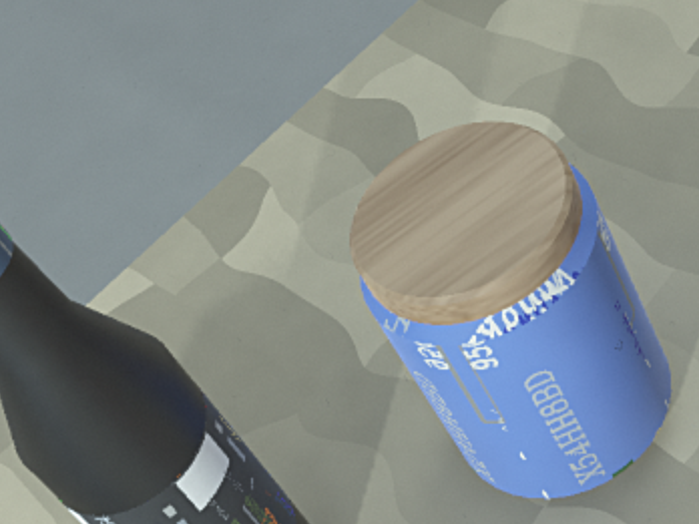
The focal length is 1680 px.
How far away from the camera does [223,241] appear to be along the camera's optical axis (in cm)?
80.5

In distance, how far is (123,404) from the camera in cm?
54.6

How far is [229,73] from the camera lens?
2404 millimetres

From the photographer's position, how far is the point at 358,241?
584 mm

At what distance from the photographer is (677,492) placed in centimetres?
62.0

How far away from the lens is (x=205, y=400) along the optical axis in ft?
1.922

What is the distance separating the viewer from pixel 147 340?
0.566m

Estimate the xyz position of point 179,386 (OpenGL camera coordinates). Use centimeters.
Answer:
(-5.6, -4.1, -56.5)

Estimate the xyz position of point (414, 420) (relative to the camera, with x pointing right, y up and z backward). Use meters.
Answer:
(0.027, -0.065, -0.692)

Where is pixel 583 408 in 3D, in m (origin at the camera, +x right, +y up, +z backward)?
(0.084, -0.053, -0.597)

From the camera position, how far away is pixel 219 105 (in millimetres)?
2367

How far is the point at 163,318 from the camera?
31.05 inches
